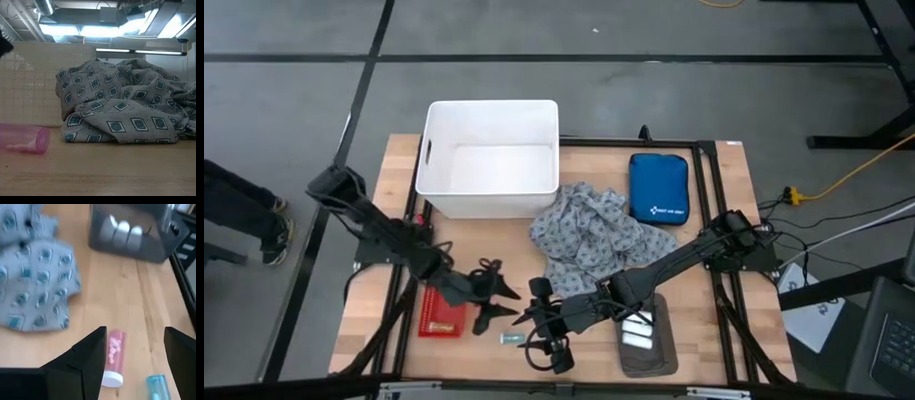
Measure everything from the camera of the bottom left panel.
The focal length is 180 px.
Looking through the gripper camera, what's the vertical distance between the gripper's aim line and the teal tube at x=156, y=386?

down by 9.5 cm

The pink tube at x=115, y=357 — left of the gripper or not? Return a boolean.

true

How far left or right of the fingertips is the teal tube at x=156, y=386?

right by 3.2 cm

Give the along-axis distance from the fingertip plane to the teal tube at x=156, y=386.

5.3 cm

